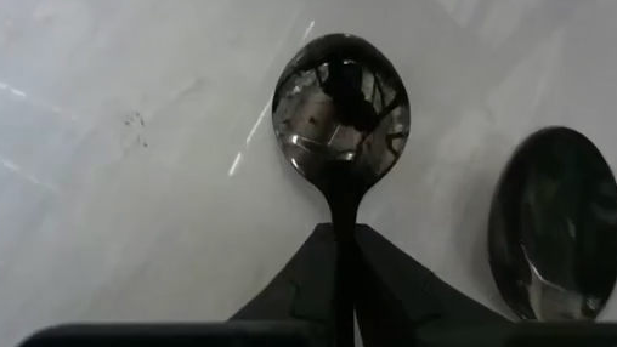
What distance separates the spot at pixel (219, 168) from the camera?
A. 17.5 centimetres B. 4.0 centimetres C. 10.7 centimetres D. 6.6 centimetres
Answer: C
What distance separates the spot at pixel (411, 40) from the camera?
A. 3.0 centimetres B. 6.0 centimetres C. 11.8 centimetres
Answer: C
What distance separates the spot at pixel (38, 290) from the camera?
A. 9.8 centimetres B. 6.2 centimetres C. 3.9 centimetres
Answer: A
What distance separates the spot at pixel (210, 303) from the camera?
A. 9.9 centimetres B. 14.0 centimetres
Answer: A
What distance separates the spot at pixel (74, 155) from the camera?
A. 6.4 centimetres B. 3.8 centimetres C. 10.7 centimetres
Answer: C
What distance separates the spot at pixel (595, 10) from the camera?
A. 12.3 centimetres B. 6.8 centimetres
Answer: A
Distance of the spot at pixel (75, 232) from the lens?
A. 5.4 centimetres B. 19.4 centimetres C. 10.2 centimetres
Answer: C
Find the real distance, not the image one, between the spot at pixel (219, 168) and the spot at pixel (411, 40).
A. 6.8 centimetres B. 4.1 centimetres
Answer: A
